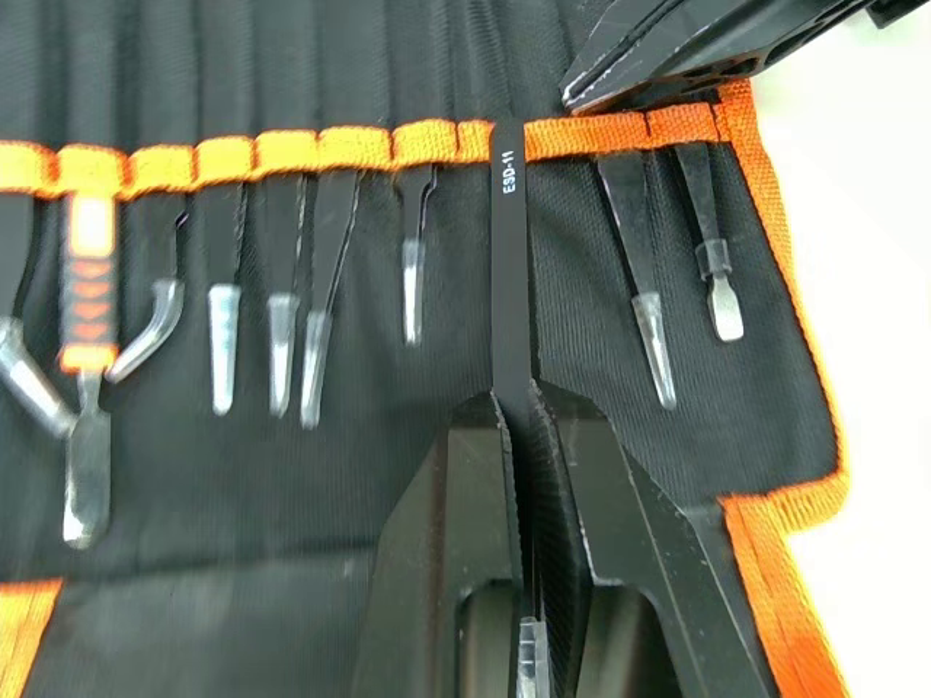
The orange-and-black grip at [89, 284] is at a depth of 12.4 cm.
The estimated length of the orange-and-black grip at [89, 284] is 4.1 cm.
